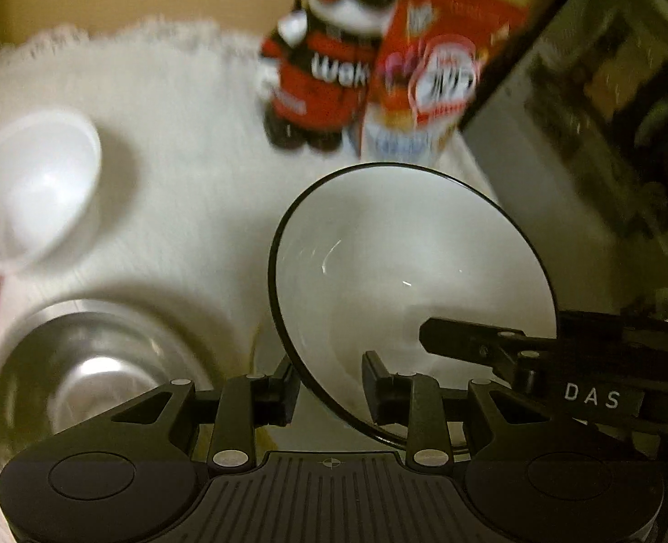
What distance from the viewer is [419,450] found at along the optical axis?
0.205ft

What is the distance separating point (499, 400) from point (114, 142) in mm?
360

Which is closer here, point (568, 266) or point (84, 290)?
point (84, 290)

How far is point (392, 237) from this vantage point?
0.579 ft

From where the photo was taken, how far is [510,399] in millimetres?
80

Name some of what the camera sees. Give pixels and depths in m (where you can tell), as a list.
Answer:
- white plastic bowl (29, 187)
- red cereal bag (434, 77): 0.290 m
- black-rimmed bowl (402, 259): 0.182 m
- white cloth (184, 168): 0.303 m
- steel bowl (88, 373): 0.196 m

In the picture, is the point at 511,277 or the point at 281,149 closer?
the point at 511,277

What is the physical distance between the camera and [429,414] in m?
0.079

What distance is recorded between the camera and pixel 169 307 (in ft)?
0.822

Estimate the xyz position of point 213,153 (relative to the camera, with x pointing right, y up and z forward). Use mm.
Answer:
(-124, 122, 322)

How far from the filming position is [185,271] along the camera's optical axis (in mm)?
267

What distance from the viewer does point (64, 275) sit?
224 millimetres

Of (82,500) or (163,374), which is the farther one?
(163,374)

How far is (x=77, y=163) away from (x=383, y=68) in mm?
288

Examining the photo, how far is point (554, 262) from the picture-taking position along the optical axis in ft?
1.112

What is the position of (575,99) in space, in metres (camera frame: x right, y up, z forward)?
(0.303, 0.216, 0.306)

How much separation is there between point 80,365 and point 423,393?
0.787 feet

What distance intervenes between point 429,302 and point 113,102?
0.338 metres
